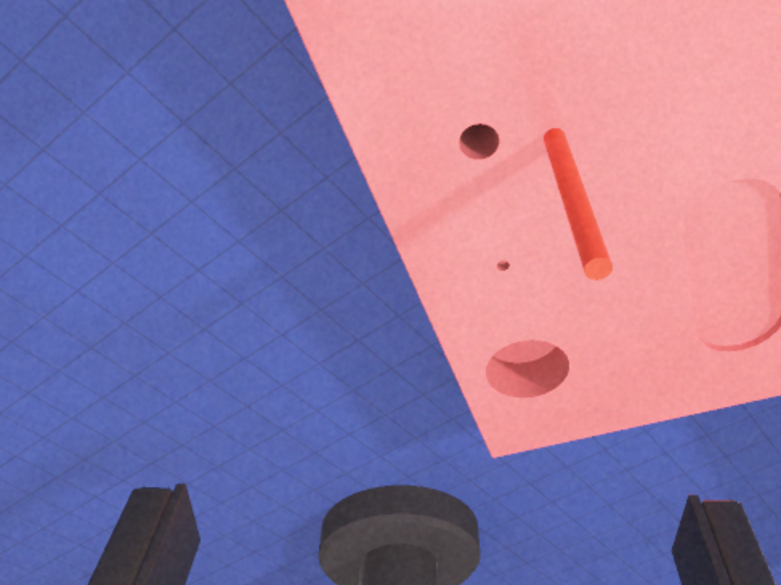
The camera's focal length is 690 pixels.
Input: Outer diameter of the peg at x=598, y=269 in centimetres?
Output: 0.6
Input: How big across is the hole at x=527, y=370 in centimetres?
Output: 3.2
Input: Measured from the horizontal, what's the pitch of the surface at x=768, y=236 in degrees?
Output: 0
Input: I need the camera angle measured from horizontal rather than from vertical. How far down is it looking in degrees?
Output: 49
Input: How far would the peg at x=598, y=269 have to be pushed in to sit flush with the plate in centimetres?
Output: 6.1
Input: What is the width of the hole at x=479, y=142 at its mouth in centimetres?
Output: 1.2
